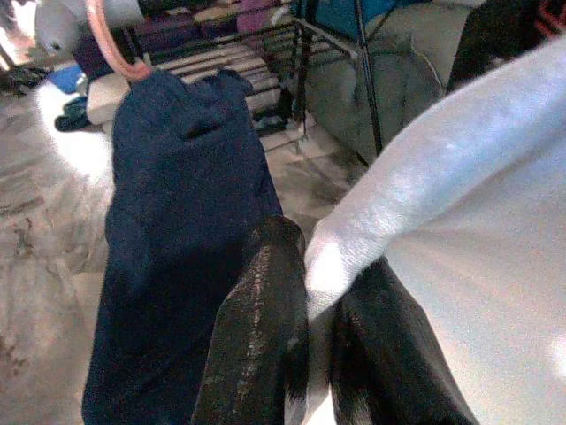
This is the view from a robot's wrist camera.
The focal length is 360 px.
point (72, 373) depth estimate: 88 cm
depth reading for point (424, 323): 6 cm
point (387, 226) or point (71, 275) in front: Point (387, 226)
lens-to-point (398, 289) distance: 6 cm
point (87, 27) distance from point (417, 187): 23 cm
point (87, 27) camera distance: 21 cm
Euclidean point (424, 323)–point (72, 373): 106 cm
